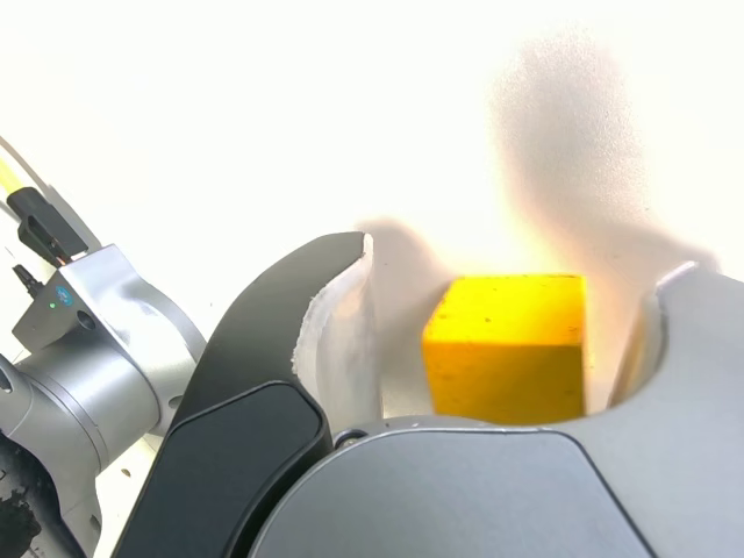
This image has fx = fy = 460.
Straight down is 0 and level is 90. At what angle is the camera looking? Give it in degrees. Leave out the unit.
36
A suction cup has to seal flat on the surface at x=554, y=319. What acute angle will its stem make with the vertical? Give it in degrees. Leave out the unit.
89
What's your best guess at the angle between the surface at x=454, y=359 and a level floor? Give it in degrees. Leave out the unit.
3
